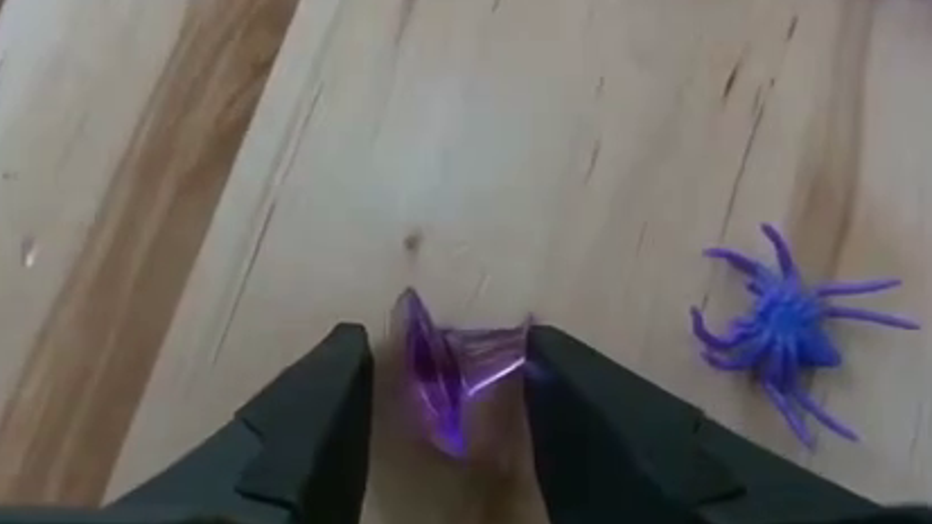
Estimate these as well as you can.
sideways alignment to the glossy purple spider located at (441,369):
left by 0.1in
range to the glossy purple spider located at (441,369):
4.3in
